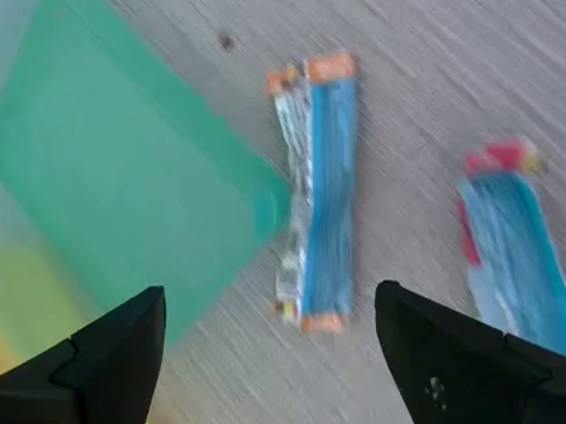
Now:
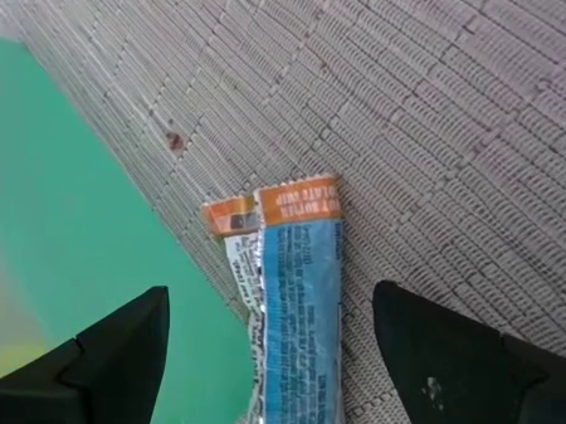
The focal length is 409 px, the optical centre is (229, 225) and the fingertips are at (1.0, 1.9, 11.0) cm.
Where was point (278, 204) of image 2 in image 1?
[318, 69]
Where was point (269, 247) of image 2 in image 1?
[314, 95]
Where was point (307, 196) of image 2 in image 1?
[338, 65]
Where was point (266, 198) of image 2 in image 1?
[311, 63]
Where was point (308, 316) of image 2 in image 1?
[340, 139]
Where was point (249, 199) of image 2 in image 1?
[298, 67]
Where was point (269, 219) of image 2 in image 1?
[313, 78]
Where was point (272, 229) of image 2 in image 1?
[314, 85]
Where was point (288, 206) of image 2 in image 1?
[325, 71]
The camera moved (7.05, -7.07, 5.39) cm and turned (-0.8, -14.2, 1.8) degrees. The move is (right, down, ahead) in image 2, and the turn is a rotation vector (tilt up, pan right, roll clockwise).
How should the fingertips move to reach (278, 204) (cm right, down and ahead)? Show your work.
Same point in image 1: (318, 69)
Lens distortion: small
Without the rotation = (318, 69) rotated by (0.8, 14.2, -1.8) degrees = (428, 43)
Disparity in y = 43 - 204 = -161 px
Pixels from centre = 43 - 225 = -182 px
Depth = (focal length * move down - pixels from centre * move ahead) / disparity = (409 * (-7.07) - (-182) * 5.39) / (-161) = (-2891.63 - (-980.98)) / (-161) = -1910.65 / (-161) = 11.9 cm
Right of the camera = (x - centre x) * depth / focal length = (278 - 229) * 11.9 / 409 = 1.4 cm
Down from the camera = (y - centre y) * depth / focal length = (204 - 225) * 11.9 / 409 = -0.6 cm
From the fingertips = (right, down, depth) - fingertips = (1.4, -0.6, 11.9) - (1.0, 1.9, 11.0) = (0.4, -2.5, 0.9) cm
If I closed now, would that point be between the fingertips? no
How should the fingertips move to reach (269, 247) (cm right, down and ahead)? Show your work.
Same point in image 1: (314, 95)
Lens distortion: small
Without the rotation = (314, 95) rotated by (0.8, 14.2, -1.8) degrees = (424, 72)
Disparity in y = 72 - 247 = -175 px
Pixels from centre = 72 - 225 = -153 px
Depth = (focal length * move down - pixels from centre * move ahead) / disparity = (409 * (-7.07) - (-153) * 5.39) / (-175) = (-2891.63 - (-824.67)) / (-175) = -2066.96 / (-175) = 11.8 cm
Right of the camera = (x - centre x) * depth / focal length = (269 - 229) * 11.8 / 409 = 1.2 cm
Down from the camera = (y - centre y) * depth / focal length = (247 - 225) * 11.8 / 409 = 0.6 cm
From the fingertips = (right, down, depth) - fingertips = (1.2, 0.6, 11.8) - (1.0, 1.9, 11.0) = (0.2, -1.3, 0.8) cm
If I closed now, would that point be between the fingertips? maybe
